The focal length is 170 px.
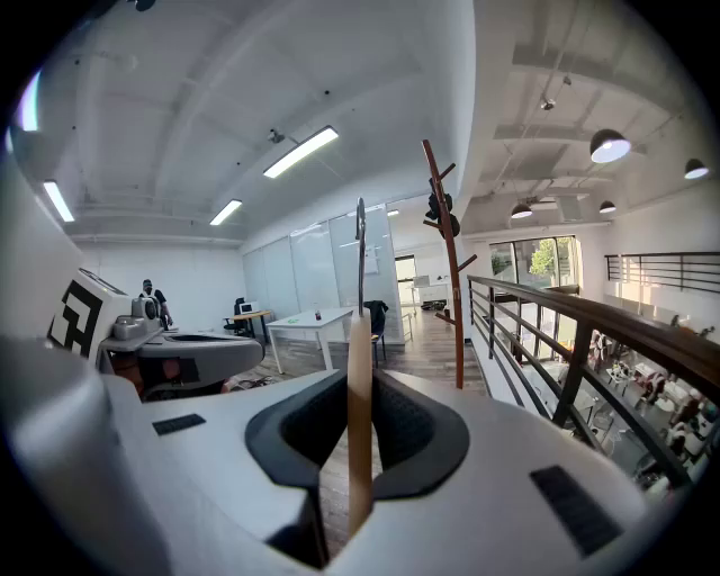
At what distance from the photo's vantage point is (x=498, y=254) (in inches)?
175.42

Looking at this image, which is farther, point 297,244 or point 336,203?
point 297,244

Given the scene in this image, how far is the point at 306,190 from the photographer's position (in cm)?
328.0

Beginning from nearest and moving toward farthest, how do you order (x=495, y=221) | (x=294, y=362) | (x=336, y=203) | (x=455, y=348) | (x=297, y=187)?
(x=455, y=348) → (x=294, y=362) → (x=336, y=203) → (x=297, y=187) → (x=495, y=221)

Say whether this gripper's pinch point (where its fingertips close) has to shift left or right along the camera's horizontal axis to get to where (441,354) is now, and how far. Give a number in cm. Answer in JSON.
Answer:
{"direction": "right", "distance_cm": 110.6}

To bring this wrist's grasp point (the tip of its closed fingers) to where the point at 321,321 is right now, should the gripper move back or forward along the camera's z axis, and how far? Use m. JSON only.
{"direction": "forward", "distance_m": 1.879}

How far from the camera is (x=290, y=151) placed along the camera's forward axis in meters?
1.708

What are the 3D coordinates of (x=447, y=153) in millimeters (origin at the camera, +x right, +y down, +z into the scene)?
(1322, -2085, 2089)

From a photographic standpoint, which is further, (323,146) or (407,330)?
(407,330)

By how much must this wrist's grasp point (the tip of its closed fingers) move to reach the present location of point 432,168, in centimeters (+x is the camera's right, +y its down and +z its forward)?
(30.7, -56.2, 50.5)

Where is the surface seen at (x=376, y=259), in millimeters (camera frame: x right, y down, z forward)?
(233, -464, 2823)

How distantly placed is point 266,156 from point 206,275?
3374mm

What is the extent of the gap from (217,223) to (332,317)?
3443 millimetres

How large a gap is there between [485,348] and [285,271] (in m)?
4.028

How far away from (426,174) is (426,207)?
252.6 centimetres

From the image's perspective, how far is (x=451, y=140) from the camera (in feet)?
5.416

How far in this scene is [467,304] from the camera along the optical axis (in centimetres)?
231.0

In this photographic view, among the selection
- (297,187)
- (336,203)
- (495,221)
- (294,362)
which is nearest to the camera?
(294,362)

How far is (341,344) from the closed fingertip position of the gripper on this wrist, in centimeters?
320.3

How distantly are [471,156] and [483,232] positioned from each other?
398.8 centimetres

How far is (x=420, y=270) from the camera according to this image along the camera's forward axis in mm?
5226

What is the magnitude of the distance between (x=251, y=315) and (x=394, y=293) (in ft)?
10.239

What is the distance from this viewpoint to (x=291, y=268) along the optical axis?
363.5 cm

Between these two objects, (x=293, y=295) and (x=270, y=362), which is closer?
(x=270, y=362)

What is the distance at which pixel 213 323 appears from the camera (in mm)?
3570

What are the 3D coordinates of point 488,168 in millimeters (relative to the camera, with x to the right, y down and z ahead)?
(2868, -2700, 2859)

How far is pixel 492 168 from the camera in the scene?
2.825 meters
